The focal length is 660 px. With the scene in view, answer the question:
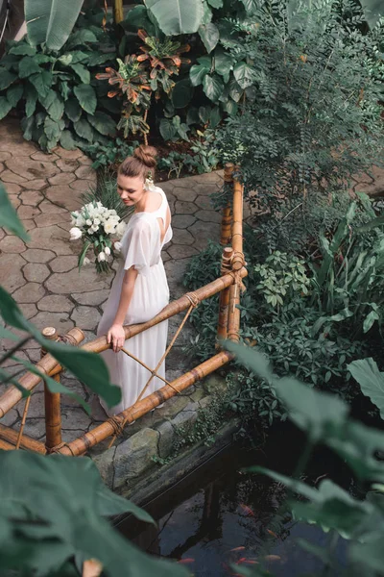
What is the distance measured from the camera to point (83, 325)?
423 centimetres

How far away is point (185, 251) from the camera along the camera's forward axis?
5.00m

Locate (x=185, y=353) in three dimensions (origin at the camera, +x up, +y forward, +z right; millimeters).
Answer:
(-400, 4051, -38)

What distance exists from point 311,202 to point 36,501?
3.88 meters

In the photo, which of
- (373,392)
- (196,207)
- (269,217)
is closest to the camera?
(373,392)

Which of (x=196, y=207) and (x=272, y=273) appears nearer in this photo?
(x=272, y=273)

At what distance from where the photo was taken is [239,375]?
380cm

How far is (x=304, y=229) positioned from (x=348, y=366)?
136 centimetres

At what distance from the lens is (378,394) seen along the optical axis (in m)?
3.11

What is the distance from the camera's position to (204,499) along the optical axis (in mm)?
3527

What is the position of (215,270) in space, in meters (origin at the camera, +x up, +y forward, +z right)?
(0.12, 4.59, 0.16)

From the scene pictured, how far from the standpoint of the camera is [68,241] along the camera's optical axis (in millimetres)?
5008

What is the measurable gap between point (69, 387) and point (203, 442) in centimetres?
83

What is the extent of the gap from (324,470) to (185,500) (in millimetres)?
813

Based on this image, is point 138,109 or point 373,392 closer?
point 373,392

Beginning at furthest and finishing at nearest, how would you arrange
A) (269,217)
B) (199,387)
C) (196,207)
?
(196,207), (269,217), (199,387)

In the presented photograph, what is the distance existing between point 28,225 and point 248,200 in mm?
1751

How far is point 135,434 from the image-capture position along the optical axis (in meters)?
3.38

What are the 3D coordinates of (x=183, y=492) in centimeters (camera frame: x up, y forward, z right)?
(-110, 354, -4)

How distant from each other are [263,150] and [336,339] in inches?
49.2

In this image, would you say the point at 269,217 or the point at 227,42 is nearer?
the point at 269,217

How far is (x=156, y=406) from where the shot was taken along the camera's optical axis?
11.3 ft

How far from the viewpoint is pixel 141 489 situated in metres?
3.37
